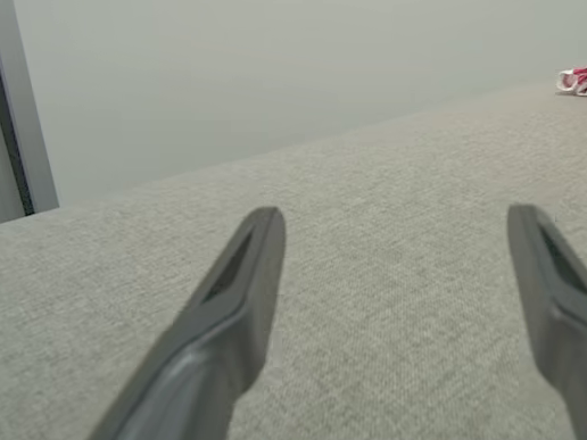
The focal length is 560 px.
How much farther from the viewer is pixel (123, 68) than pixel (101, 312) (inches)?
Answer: ~14.7 in
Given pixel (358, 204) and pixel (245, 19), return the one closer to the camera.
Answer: pixel (358, 204)
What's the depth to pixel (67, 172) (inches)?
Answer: ~22.9 in
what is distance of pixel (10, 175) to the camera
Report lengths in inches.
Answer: ~22.3 in
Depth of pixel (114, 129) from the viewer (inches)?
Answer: ~22.9 in
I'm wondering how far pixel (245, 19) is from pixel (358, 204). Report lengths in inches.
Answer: ~16.3 in
